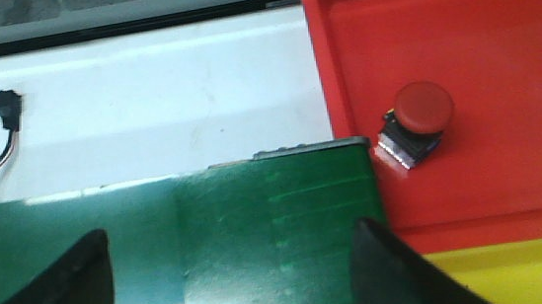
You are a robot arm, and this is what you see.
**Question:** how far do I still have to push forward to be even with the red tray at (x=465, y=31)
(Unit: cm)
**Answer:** About 33.1 cm.

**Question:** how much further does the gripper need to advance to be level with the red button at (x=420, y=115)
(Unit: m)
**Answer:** About 0.207 m along the axis.

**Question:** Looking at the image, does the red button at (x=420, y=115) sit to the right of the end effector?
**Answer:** yes

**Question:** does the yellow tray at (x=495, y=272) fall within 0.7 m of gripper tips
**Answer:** yes

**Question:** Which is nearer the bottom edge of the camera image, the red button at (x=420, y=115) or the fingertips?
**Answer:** The fingertips are nearer the bottom of the camera image than the red button at (x=420, y=115).

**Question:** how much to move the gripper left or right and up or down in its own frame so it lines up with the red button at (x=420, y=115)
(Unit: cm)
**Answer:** It's 12.4 cm right and 3.4 cm down in the gripper's frame.

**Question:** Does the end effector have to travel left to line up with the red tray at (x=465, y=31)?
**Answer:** no

